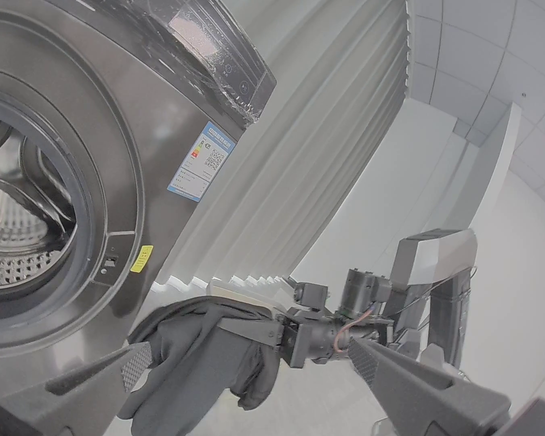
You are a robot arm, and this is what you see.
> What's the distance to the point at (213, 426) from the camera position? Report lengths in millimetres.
457
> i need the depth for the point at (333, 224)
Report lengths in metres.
2.499
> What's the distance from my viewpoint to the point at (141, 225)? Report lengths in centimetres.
26.3
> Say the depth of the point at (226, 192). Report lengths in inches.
41.4
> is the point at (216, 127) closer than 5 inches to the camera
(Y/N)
N
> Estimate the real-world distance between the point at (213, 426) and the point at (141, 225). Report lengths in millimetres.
682
